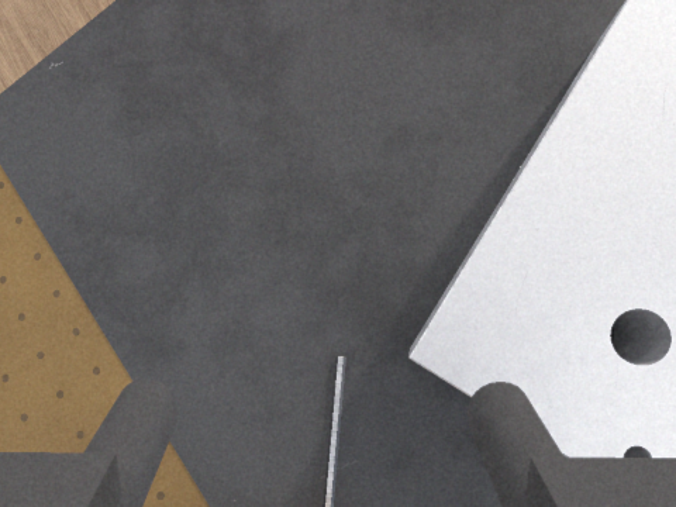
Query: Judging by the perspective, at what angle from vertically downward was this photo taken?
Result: ~9 deg
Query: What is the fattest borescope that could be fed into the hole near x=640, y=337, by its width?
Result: ~1.6 centimetres
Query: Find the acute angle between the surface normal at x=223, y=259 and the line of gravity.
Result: ~0 deg
